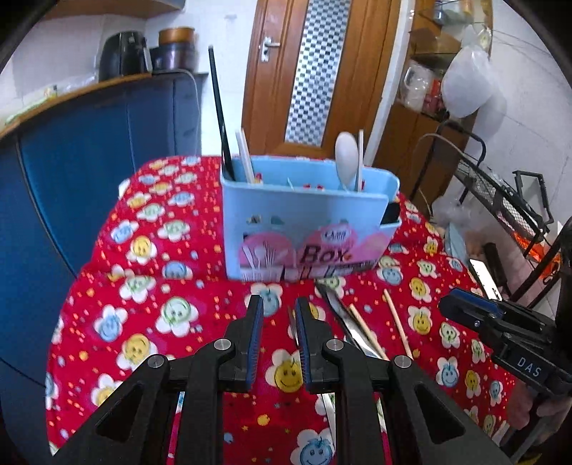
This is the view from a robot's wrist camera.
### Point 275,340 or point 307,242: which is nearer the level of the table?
point 275,340

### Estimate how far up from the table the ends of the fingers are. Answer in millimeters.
~68 millimeters

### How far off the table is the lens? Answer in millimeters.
~183 millimeters

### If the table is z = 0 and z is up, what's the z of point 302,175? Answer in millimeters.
~85 millimeters

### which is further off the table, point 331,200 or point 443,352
point 331,200

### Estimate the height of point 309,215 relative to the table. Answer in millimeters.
~80 millimeters

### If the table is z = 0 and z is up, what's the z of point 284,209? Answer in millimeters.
~85 millimeters

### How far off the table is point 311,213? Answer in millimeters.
~83 millimeters

